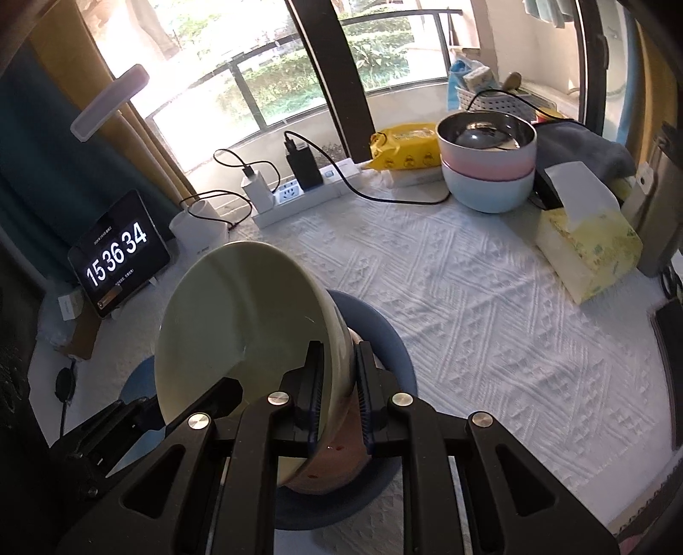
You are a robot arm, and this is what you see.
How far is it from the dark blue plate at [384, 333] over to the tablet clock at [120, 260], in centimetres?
I'd say 52.8 centimetres.
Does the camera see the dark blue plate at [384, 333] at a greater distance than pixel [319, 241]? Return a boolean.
False
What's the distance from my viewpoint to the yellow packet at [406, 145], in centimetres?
Looks like 32.4 centimetres.
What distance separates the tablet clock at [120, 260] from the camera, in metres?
Its depth is about 0.393 metres.
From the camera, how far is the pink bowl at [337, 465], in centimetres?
About 12.7 centimetres from the camera.
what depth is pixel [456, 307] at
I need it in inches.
The depth is 9.0 inches.
